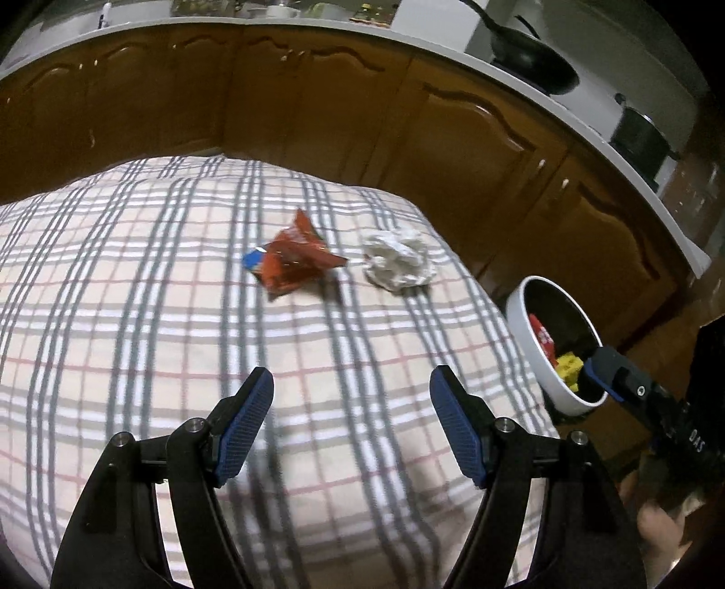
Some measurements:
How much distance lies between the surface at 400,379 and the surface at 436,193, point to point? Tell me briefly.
Around 24.7 in.
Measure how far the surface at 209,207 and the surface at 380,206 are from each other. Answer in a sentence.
It comes to 7.8 in.
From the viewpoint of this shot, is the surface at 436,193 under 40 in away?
yes
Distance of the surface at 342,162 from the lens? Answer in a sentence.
That's 32.8 in.
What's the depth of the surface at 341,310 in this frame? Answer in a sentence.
The surface at 341,310 sits about 8.6 in away.
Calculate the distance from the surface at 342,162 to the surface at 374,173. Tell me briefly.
Roughly 5.1 in.
